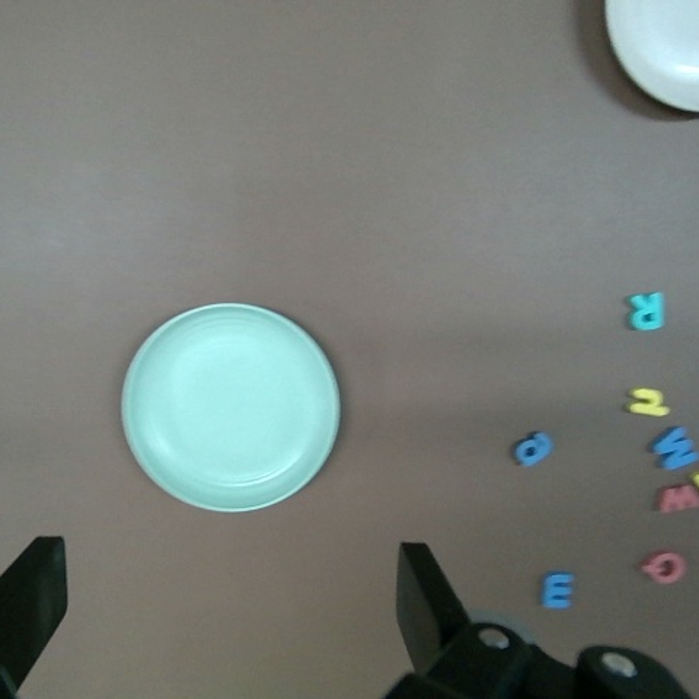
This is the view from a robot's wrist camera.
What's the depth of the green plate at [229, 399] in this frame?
54.7 cm
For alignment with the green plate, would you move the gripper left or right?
left
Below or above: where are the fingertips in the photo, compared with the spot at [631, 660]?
above
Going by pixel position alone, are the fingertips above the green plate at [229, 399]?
no
